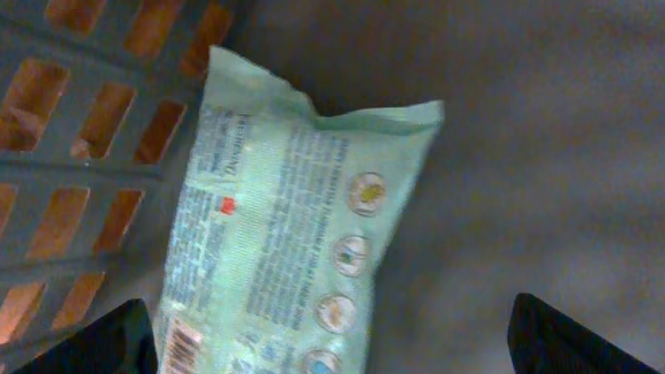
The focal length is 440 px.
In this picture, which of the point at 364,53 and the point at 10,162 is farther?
the point at 364,53

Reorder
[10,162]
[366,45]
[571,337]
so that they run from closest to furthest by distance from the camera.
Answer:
[571,337], [10,162], [366,45]

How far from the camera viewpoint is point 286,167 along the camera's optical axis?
0.487 feet

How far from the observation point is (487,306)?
0.474ft

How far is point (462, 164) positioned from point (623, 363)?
8.6 centimetres

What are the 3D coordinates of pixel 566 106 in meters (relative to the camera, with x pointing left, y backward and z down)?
(-0.073, -0.135, -0.025)

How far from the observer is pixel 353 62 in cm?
15.9

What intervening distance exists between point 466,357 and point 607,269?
0.05m

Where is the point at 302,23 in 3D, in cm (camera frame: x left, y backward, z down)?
(1.2, -16.6, -6.3)

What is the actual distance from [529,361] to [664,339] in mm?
77

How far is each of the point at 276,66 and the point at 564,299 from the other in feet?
0.42

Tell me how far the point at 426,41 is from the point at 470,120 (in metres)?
0.03

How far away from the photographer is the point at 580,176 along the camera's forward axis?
0.14 m

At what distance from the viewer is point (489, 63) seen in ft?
0.47

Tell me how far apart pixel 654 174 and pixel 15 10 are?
0.591 feet

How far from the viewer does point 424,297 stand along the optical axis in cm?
15.0

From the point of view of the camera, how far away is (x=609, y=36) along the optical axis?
0.13m

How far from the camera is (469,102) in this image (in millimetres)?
144

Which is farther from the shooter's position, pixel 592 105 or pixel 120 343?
pixel 592 105

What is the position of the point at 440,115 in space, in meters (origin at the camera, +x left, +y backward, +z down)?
(-0.037, -0.147, -0.025)

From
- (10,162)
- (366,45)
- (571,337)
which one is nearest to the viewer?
(571,337)

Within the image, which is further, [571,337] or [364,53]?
[364,53]

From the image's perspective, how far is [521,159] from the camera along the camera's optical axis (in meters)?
0.14
